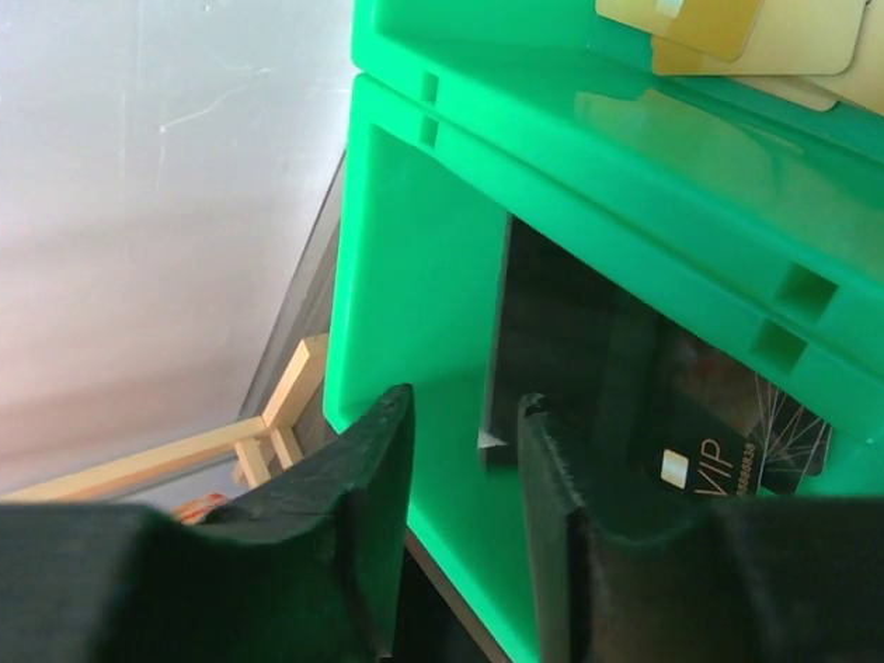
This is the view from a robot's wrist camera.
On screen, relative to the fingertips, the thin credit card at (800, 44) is higher.
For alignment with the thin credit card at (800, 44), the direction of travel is right.
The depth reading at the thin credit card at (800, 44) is 13.7 centimetres.
